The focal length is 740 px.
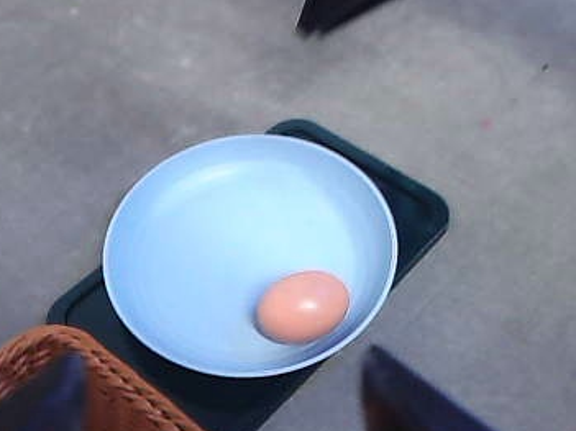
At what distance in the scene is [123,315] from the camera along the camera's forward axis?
47.7cm

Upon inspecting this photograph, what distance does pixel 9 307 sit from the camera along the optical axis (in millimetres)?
521

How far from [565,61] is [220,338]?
15.64 inches

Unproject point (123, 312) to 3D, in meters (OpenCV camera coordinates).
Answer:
(-0.107, 0.063, 0.481)

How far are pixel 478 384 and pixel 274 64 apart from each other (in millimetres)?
341

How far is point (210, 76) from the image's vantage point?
672 mm

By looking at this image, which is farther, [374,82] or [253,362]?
[374,82]

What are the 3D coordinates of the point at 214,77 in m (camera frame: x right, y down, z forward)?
(-0.067, -0.125, 0.670)

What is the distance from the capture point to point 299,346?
48.3 cm

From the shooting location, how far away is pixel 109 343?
49.7 centimetres

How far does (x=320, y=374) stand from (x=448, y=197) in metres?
0.177

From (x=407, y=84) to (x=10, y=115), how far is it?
0.352 metres

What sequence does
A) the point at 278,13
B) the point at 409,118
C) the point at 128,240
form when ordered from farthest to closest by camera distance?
the point at 278,13, the point at 409,118, the point at 128,240

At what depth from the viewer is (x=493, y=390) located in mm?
475

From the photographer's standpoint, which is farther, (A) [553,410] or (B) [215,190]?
(B) [215,190]

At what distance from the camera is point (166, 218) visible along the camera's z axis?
55.1cm

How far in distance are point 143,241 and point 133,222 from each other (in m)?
0.016

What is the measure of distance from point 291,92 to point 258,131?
0.181 ft

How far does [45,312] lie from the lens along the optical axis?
0.517m

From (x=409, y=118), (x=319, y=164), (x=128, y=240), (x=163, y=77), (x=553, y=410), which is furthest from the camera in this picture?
(x=163, y=77)

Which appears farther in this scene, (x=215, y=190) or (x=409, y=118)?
(x=409, y=118)

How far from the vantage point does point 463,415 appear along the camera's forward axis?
103 millimetres

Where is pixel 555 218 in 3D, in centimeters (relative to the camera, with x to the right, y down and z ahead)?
(19.3, 0.2, 55.8)
